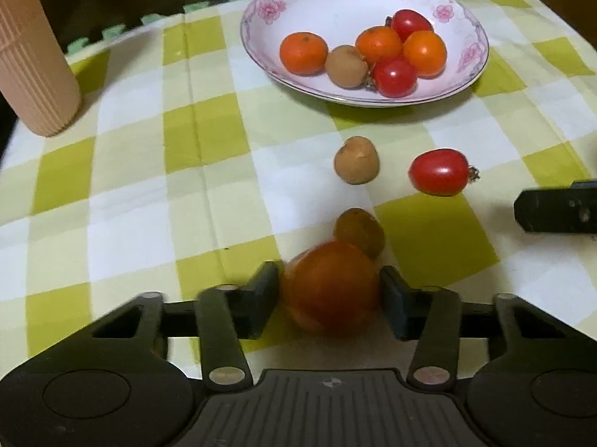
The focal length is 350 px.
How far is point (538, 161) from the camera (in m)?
0.21
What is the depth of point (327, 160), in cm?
20.5
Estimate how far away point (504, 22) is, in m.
0.29
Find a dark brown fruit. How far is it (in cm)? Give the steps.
Position in the image: (360, 233)
Edge pixels: (338, 217), (385, 244)
Apparent size = √((385 − 338)² + (244 − 217)²) = 54 px
True size ≈ 2.7 cm
Distance = focal length × true size ÷ apparent size = 350 × 2.7 ÷ 54 = 17.5 cm
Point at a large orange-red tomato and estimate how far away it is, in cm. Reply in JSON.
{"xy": [330, 288], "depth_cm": 12.5}
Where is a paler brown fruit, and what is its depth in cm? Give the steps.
Position in the image: (357, 161)
Edge pixels: (341, 178), (374, 145)
Apparent size = √((374 − 341)² + (178 − 145)²) = 47 px
True size ≈ 2.5 cm
Distance = focal length × true size ÷ apparent size = 350 × 2.5 ÷ 47 = 18.6 cm
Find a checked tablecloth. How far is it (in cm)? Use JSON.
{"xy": [147, 168], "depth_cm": 19.6}
